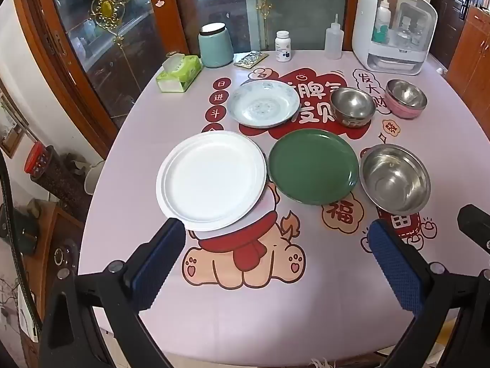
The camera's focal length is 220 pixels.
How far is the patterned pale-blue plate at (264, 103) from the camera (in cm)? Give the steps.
Physical span ≈ 18.1 cm
Edges: (227, 104), (300, 104)
Apparent span = 300 - 227 = 73 px
Distance from the camera = focal length * physical span / apparent span = 220 * 18.1 / 73 = 54.5 cm
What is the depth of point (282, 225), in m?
0.36
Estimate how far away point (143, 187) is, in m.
0.42
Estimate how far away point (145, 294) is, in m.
0.06
